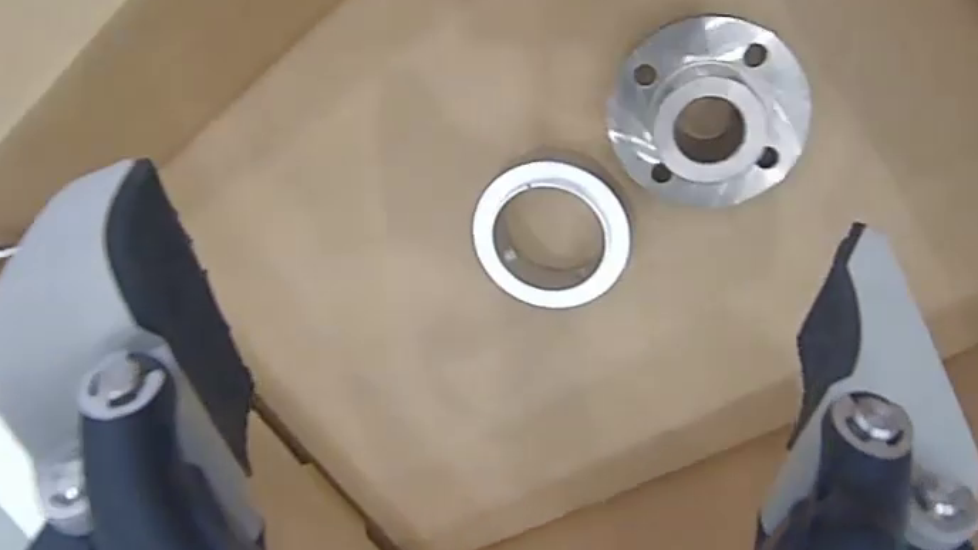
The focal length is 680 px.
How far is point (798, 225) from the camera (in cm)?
20.3
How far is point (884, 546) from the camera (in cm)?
7.0
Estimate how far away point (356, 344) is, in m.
0.26
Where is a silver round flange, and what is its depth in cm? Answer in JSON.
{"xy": [710, 112], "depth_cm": 19.4}
